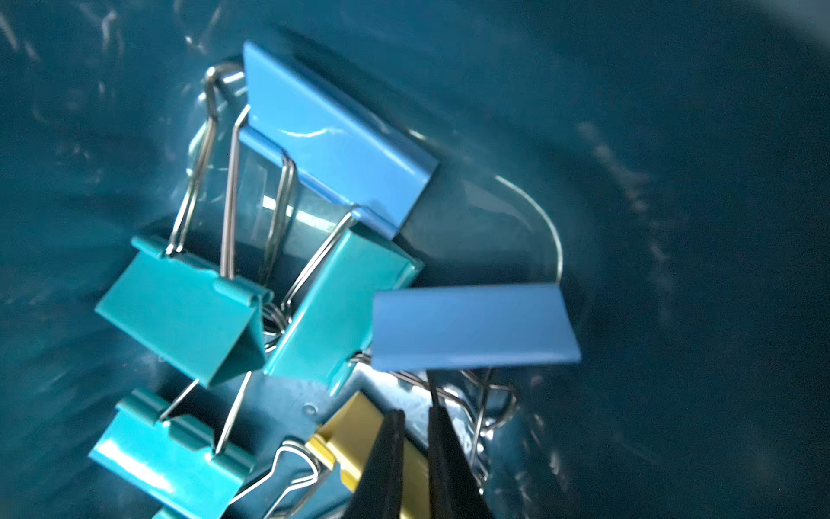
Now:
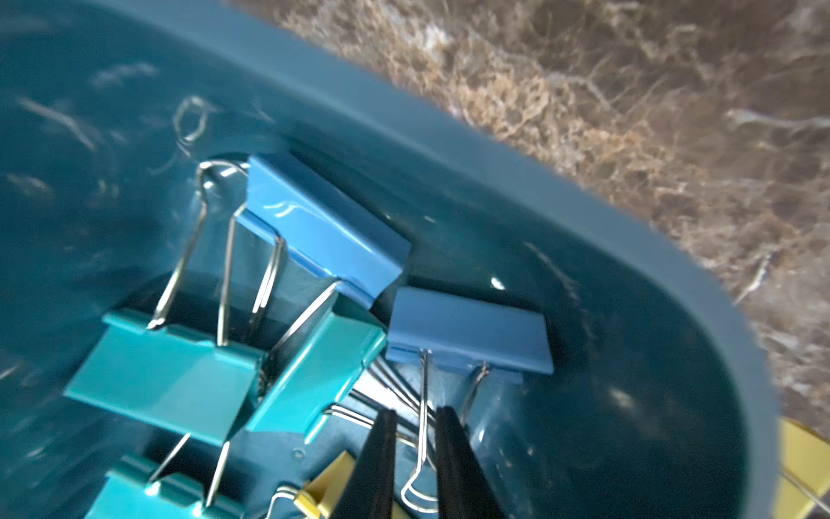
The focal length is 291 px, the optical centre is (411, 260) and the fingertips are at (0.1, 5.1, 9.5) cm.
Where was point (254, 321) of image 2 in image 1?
[269, 254]
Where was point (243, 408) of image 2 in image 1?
[240, 348]
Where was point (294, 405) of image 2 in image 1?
[313, 350]
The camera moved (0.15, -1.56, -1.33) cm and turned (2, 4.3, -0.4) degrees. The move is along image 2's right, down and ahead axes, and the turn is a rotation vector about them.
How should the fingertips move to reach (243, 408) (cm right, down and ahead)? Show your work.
Same point in image 1: (240, 348)
Lens distortion: small, but non-square pixels can throw off triangulation
Depth by eye ≈ 10.2 cm
Right of the camera ≈ -5.9 cm
Down from the camera ≈ 4.9 cm
From the fingertips = (right, down, depth) − fingertips = (-5.9, 4.9, 10.2) − (0.1, 5.1, 9.5) = (-6.0, -0.2, 0.7) cm
Would the fingertips close on that exact spot? no
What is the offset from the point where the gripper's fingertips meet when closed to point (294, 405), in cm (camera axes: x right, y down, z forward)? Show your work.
Same point in image 1: (313, 350)
Lens distortion: small, but non-square pixels can throw off triangulation
Depth by eye ≈ 9.9 cm
Right of the camera ≈ -4.0 cm
Down from the camera ≈ 4.6 cm
From the fingertips = (right, down, depth) − fingertips = (-4.0, 4.6, 9.9) − (0.1, 5.1, 9.5) = (-4.1, -0.5, 0.4) cm
Would the fingertips close on that exact spot? maybe
